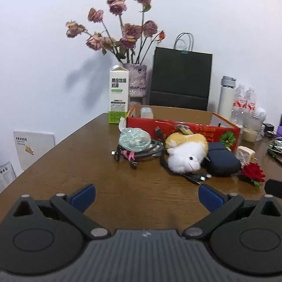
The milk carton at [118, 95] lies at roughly 22.2 in from the camera.
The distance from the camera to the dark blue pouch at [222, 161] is 11.6 in.
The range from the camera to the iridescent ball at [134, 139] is 12.5 in.
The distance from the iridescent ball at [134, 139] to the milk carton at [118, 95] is 11.8 in.
